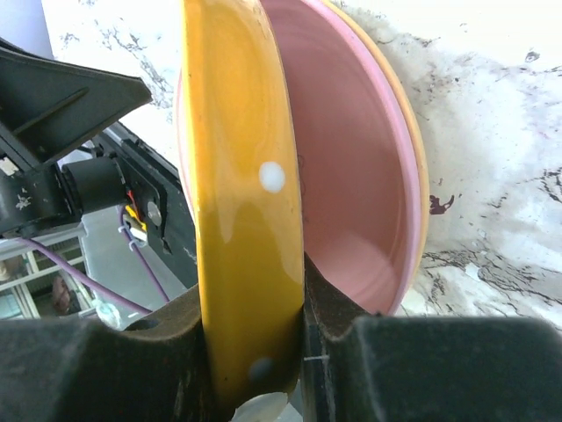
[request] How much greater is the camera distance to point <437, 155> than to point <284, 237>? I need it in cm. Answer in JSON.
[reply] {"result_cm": 7.4}
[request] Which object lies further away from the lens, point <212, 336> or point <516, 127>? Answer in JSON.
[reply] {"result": "point <516, 127>"}
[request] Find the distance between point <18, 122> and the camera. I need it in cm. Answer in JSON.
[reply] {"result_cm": 19.8}
